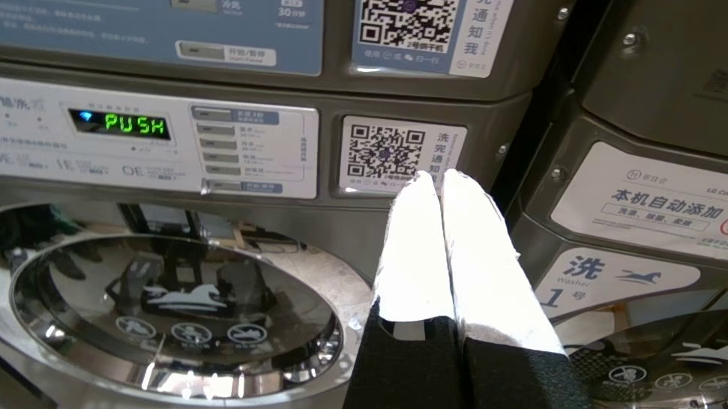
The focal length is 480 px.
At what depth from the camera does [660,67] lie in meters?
0.319

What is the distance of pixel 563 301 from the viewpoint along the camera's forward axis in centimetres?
54.2

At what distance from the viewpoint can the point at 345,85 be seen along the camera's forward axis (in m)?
0.353

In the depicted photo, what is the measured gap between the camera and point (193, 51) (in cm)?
32.9

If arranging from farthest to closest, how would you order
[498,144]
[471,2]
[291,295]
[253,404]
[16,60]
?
[253,404] → [291,295] → [498,144] → [16,60] → [471,2]

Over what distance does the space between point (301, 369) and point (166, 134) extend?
48.8 centimetres

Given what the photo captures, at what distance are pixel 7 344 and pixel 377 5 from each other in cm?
73.8

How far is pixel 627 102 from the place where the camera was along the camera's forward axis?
347mm

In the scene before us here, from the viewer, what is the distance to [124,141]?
0.396 metres

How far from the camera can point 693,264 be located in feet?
1.507

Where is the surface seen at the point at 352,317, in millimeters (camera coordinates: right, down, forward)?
(-15, 149, 645)

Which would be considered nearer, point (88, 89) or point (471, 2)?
point (471, 2)

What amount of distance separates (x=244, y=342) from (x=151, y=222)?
0.285 metres

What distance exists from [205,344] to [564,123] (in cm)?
57.3

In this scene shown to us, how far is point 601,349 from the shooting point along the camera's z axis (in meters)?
0.639

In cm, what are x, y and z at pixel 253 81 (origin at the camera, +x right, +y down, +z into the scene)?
(-7.8, -8.7, 34.9)

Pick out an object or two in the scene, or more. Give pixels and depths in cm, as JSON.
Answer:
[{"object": "shiny round washer door", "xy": [171, 303], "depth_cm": 63.5}, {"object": "small square code sticker", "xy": [387, 152], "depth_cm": 40.8}]

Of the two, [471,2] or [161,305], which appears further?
[161,305]
